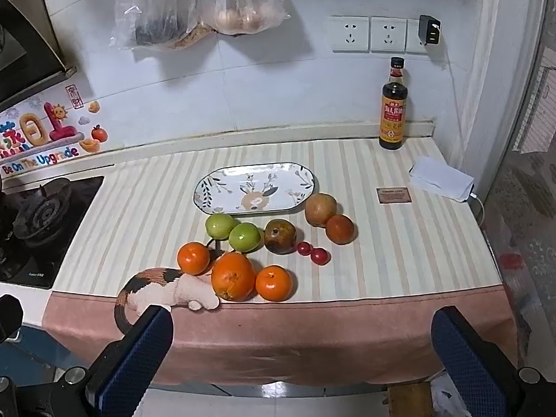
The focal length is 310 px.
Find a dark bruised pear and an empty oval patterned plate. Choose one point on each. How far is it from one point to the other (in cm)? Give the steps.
Dark bruised pear: at (280, 235), depth ≈ 56.8 cm
Empty oval patterned plate: at (256, 189), depth ≈ 71.9 cm
Difference in the image plane ≈ 12.0 cm
Depth difference = 71.9 - 56.8 = 15.1 cm
Total distance = √(difference in the image plane² + depth difference²) = √(12.0² + 15.1²) = 19.3 cm
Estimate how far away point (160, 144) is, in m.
0.839
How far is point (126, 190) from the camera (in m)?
0.771
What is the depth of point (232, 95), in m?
0.748
